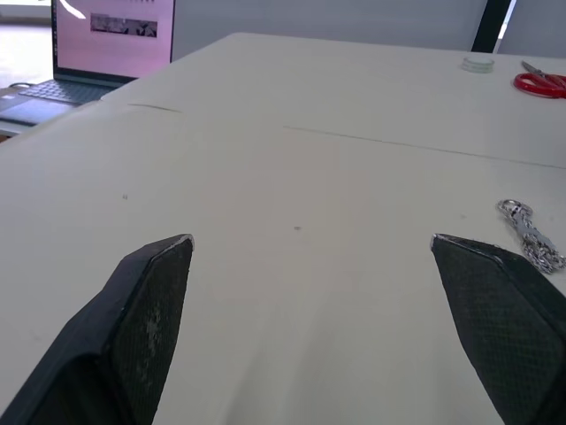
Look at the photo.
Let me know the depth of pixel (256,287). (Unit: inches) 7.2 inches, roughly.
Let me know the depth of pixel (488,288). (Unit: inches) 2.9 inches, roughly.
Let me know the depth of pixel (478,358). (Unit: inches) 3.0 inches, roughly.
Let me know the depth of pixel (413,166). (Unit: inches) 11.3 inches, roughly.
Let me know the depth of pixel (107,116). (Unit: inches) 14.7 inches, roughly.
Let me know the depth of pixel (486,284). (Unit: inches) 2.9 inches, roughly.
